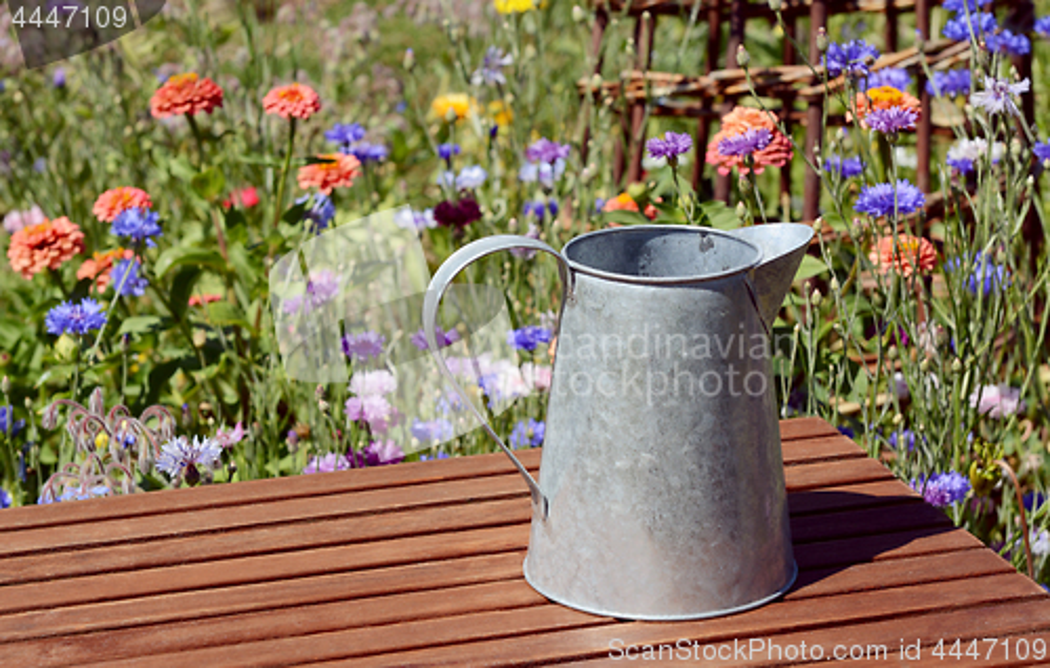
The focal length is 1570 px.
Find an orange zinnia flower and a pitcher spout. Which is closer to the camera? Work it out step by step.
Orange zinnia flower: pixel (742, 127), depth: about 127.3 cm
Pitcher spout: pixel (775, 261), depth: about 84.0 cm
Depths: 84.0 < 127.3
Closer to the camera: pitcher spout
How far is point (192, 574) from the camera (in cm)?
91.6
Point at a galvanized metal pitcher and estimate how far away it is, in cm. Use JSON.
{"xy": [658, 421], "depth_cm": 82.6}
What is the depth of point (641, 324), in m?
0.817
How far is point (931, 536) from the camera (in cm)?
91.6
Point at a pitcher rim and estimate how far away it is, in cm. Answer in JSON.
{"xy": [662, 280], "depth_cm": 80.6}
